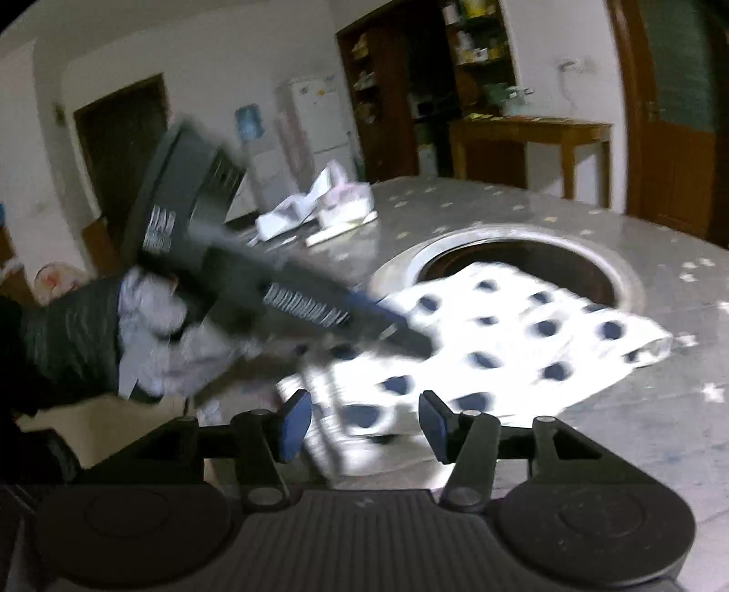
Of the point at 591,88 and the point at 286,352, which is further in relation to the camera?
the point at 591,88

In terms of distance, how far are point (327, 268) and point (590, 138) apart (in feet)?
5.600

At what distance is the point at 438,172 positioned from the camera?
3.701m

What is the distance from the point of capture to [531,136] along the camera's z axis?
52.02 inches

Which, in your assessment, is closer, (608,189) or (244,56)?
(608,189)

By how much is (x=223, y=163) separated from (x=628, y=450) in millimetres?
310

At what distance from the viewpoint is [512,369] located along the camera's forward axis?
0.664 feet

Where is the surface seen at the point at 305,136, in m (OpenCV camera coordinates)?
(-0.602, -1.845, 3.078)

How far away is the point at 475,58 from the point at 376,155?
182.6cm

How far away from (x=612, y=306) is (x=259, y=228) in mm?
585

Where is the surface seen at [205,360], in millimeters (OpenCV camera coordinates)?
(-99, 28, 194)

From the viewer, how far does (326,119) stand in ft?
10.309

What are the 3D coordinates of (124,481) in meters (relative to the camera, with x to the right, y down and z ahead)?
(-0.049, 0.034, 0.050)

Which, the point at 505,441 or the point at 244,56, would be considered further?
the point at 244,56

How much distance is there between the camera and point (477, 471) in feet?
0.212

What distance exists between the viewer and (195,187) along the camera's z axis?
0.514 feet

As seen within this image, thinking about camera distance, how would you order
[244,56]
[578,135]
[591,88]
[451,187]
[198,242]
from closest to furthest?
[198,242], [451,187], [578,135], [591,88], [244,56]

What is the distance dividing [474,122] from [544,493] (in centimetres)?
192.8

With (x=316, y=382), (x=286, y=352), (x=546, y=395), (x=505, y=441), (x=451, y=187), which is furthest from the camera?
(x=451, y=187)

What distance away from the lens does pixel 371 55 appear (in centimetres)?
291.0

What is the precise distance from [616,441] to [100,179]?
4.096m

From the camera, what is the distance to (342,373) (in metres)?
0.224

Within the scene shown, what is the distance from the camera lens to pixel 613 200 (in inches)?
66.45
